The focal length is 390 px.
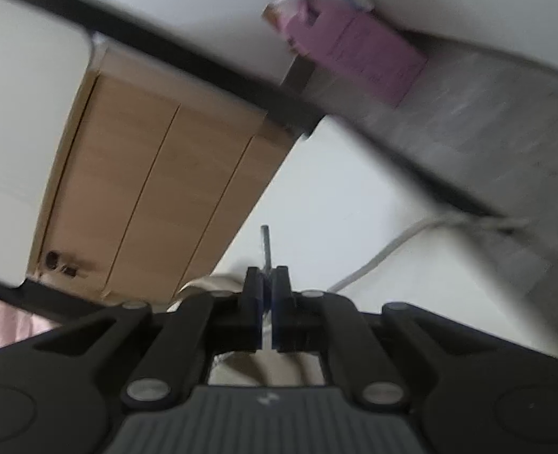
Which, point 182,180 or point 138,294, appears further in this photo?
point 138,294

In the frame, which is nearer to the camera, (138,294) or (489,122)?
(489,122)

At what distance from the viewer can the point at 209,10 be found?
0.93 m

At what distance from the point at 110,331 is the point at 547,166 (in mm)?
613

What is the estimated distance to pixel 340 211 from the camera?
258mm

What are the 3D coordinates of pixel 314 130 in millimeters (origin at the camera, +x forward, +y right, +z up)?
(313, 29, 77)

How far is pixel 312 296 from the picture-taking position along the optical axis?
102 millimetres

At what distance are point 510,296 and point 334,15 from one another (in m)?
0.63

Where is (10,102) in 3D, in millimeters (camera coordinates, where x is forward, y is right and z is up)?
(254, -215, 93)

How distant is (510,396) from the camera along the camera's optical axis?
0.174ft

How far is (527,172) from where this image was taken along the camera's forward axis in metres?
0.52

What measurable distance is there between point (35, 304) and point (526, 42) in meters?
0.69

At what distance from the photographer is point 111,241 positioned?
687 mm

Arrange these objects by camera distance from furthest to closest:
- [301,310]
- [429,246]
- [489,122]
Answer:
[489,122] → [429,246] → [301,310]

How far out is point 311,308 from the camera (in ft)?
0.33

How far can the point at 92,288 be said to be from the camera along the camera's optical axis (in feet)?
2.35

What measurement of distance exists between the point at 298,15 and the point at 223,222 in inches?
15.95

